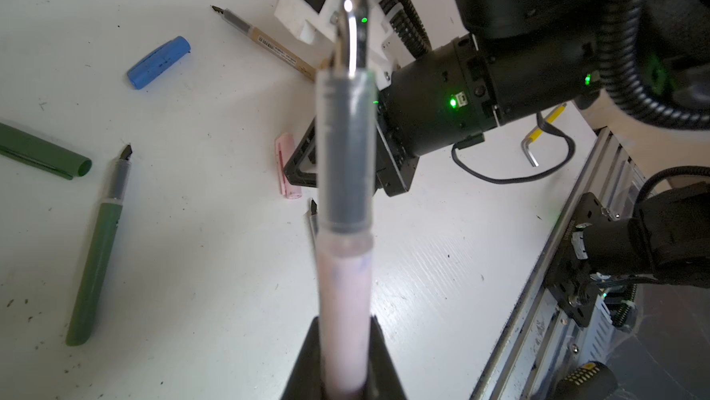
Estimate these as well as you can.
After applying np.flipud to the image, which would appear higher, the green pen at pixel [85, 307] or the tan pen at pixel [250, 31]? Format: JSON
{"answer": "the green pen"}
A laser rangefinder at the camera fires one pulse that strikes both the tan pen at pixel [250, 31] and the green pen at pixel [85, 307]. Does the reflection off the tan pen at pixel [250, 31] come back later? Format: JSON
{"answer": "yes"}
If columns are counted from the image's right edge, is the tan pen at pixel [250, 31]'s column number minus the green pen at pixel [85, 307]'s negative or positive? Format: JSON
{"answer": "negative"}
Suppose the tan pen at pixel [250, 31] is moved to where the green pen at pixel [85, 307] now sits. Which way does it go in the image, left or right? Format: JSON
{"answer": "left"}
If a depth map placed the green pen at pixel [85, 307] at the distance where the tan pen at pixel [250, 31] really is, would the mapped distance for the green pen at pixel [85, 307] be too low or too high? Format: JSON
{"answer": "too high"}
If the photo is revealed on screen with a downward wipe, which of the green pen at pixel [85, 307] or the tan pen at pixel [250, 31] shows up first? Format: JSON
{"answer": "the tan pen"}
